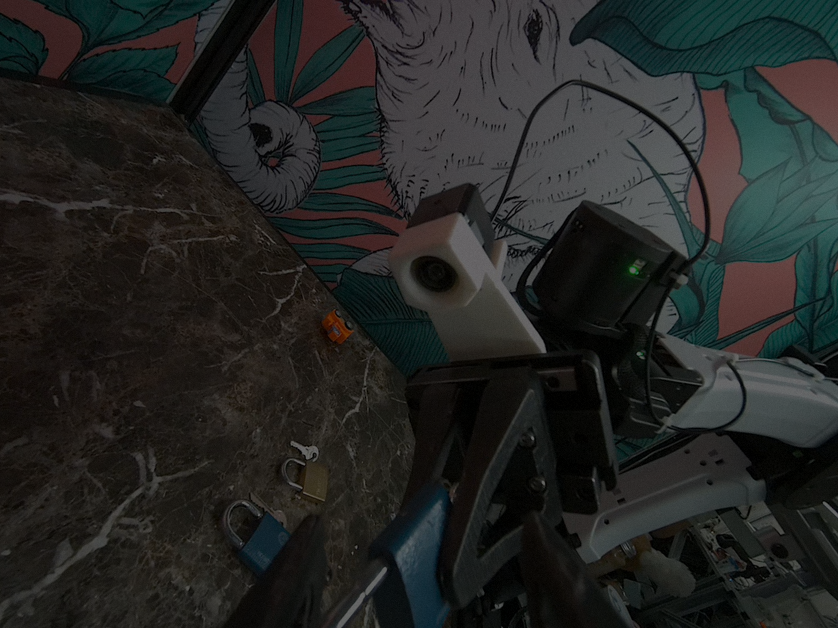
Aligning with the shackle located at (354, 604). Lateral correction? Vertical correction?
0.016 m to the left, then 0.017 m down.
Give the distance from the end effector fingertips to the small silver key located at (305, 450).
0.332 m.
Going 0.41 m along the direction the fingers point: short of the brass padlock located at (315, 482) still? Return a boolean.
False
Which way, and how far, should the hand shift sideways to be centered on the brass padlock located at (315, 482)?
0.102 m to the left.
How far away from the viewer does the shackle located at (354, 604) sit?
0.096 m.
